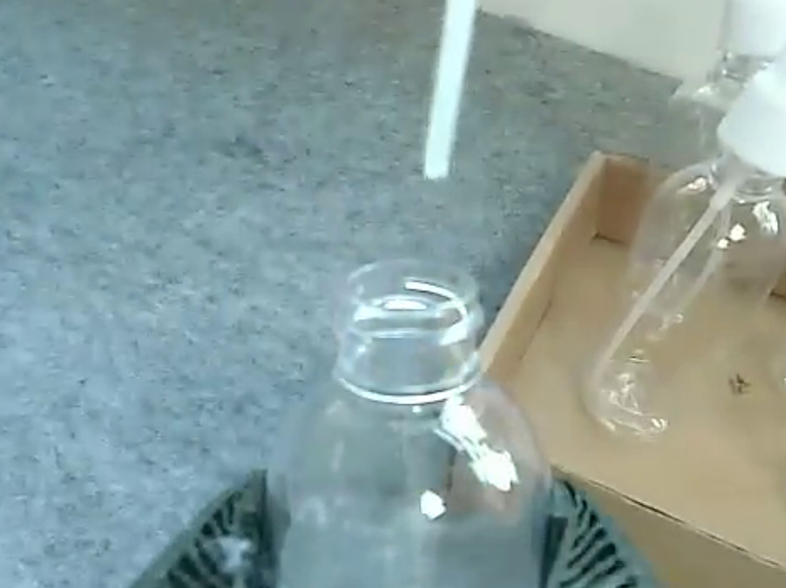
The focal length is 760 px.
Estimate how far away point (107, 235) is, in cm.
31.5
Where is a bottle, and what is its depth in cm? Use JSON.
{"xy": [408, 506], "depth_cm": 10.9}
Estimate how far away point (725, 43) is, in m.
0.232
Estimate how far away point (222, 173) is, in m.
0.347
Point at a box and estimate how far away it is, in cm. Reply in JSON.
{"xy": [666, 529], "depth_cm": 20.5}
